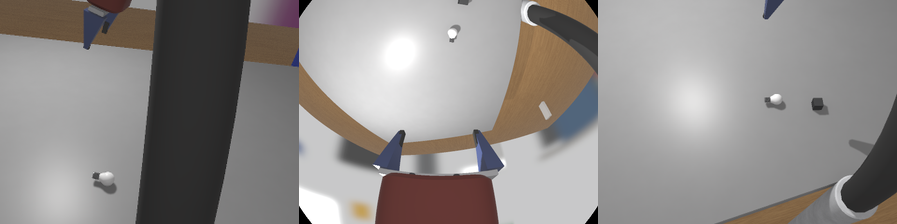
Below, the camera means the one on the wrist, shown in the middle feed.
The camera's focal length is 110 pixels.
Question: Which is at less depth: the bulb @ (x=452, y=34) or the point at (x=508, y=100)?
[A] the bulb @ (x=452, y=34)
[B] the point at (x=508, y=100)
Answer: A

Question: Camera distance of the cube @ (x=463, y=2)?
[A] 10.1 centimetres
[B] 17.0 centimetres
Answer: B

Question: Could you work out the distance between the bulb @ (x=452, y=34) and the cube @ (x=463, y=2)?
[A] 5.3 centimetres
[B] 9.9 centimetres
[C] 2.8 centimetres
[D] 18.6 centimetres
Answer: B

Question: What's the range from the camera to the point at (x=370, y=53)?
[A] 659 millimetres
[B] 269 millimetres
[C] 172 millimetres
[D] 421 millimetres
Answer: B

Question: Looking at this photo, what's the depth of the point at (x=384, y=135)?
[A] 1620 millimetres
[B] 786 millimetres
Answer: B

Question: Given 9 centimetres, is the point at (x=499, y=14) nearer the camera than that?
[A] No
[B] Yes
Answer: A

